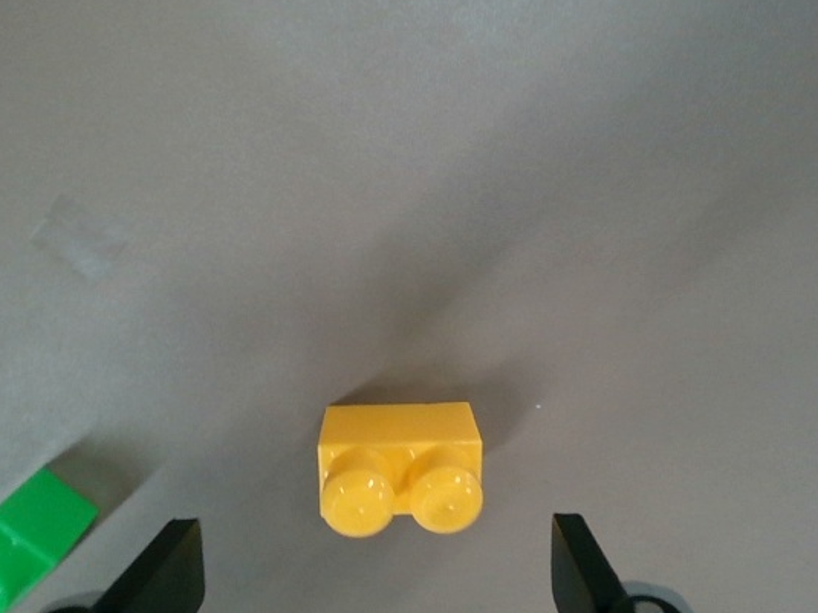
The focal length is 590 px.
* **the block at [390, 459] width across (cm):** 6
